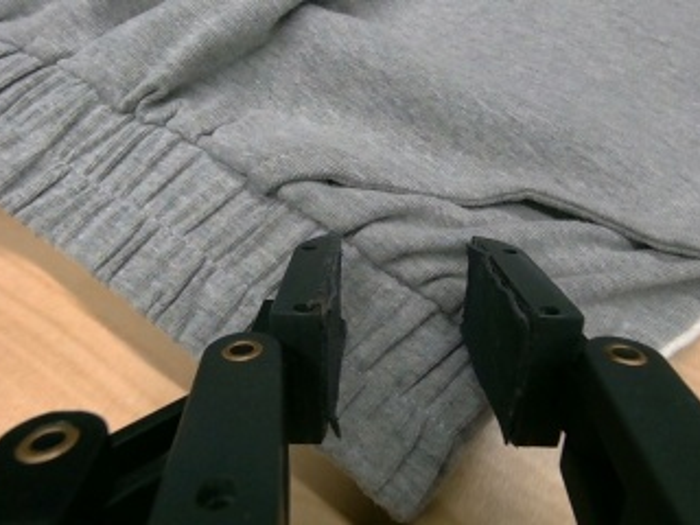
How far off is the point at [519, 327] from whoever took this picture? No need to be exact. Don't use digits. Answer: Three inches
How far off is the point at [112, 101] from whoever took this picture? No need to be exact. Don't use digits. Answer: Six inches
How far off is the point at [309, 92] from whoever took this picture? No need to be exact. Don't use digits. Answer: Six inches
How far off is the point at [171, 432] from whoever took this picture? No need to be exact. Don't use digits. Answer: Three inches
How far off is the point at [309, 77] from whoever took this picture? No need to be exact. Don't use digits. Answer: Six inches
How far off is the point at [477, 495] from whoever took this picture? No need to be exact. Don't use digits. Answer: Four inches
